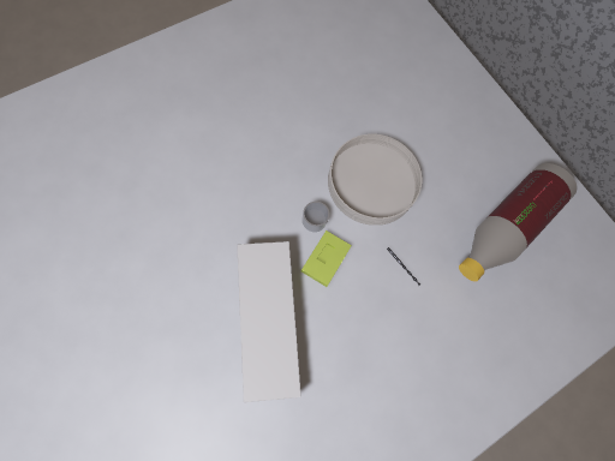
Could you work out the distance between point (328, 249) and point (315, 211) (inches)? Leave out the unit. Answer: 2.2
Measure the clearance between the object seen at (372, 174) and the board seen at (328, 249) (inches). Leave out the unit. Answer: 1.5
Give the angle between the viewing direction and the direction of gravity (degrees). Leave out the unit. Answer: 19
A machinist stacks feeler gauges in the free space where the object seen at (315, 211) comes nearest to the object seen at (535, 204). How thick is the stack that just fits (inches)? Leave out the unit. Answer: 7.1
